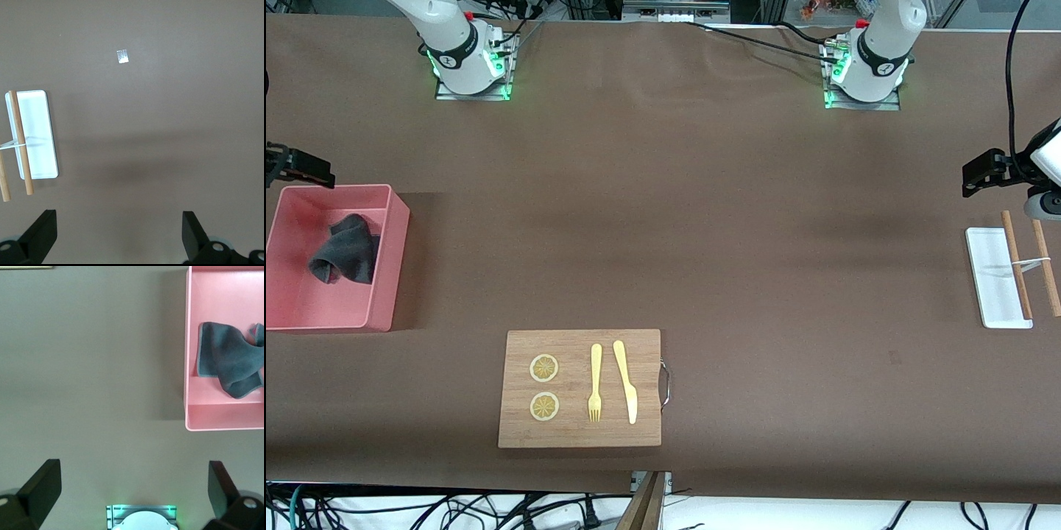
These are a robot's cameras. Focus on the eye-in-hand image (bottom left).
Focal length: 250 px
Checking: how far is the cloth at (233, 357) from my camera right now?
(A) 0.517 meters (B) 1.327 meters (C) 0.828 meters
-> A
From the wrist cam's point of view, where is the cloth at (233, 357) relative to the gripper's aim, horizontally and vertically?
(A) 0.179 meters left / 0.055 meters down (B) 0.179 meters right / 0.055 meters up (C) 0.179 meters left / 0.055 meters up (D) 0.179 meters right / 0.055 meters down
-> B
